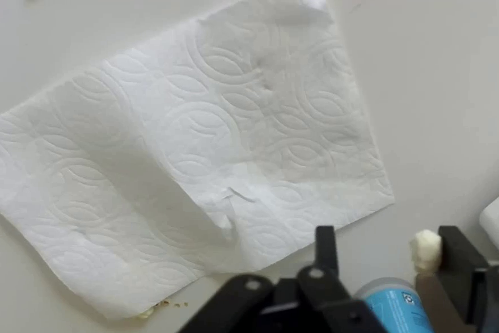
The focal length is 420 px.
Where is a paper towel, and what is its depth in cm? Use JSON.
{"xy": [166, 171], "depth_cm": 29.3}
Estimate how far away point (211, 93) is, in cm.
27.8
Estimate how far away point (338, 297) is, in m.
0.113
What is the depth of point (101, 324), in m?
0.380
